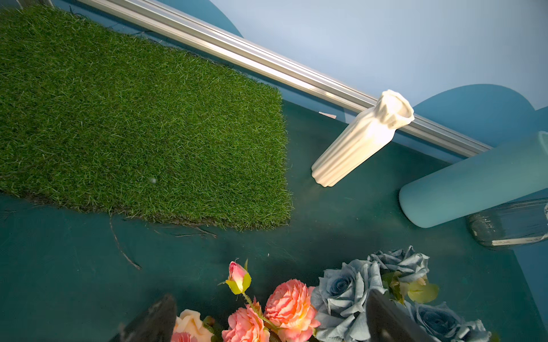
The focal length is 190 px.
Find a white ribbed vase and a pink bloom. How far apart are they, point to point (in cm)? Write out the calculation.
White ribbed vase: at (370, 132), depth: about 25.3 cm
Pink bloom: at (290, 311), depth: about 22.2 cm
Offset across the image: about 22.9 cm
Depth offset = 25.3 - 22.2 = 3.1 cm
Total distance = sqrt(offset across the image^2 + depth offset^2) = sqrt(22.9^2 + 3.1^2) = 23.1 cm
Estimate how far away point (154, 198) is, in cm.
26.5
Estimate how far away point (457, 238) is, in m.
0.443
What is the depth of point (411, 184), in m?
0.407
